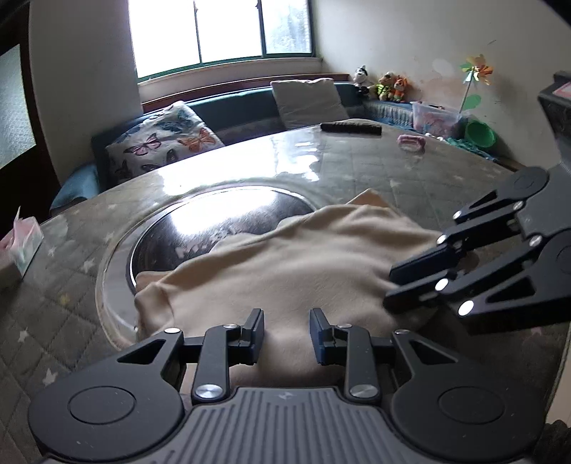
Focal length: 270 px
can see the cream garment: YES.
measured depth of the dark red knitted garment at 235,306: No dark red knitted garment in view.
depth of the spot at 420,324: 166 millimeters.
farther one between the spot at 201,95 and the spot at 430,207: The spot at 201,95.
